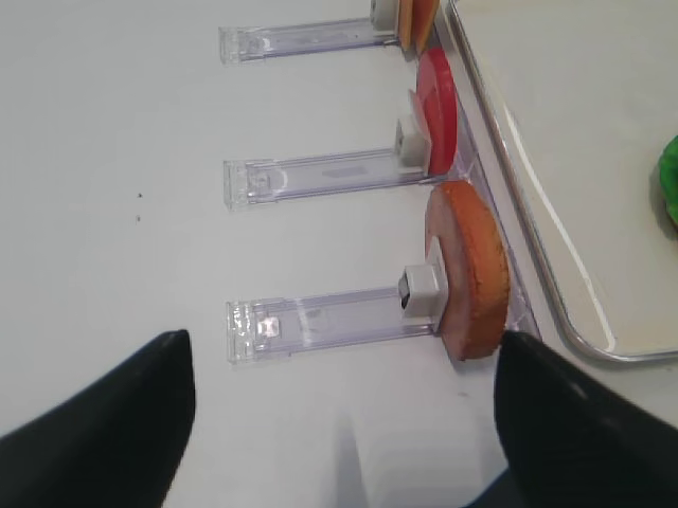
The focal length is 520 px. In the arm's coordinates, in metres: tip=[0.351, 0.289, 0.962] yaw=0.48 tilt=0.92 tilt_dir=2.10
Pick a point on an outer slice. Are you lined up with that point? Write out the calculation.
Outer slice: pixel (460, 219)
Spot straight below the gripper: (363, 464)
Gap right in the image ≈ 0.051 m
Gap up in the image ≈ 0.094 m
Image right, in the arm's axes = (cos(yaw), sin(yaw)) = (cos(0.48), sin(0.48)) = (0.887, 0.462)
Image up, in the arm's axes = (-sin(yaw), cos(yaw)) = (-0.462, 0.887)
Move = gap right × image right + gap up × image up = 0.051 × (0.887, 0.462) + 0.094 × (-0.462, 0.887) = (0.002, 0.107) m
Goal = tip + move = (0.351, 0.289) + (0.002, 0.107) = (0.353, 0.396) m
Length of the move = √(0.002² + 0.107²) = 0.107 m
Lined up (within 0.02 m)? 0.107 ≥ 0.02, so no
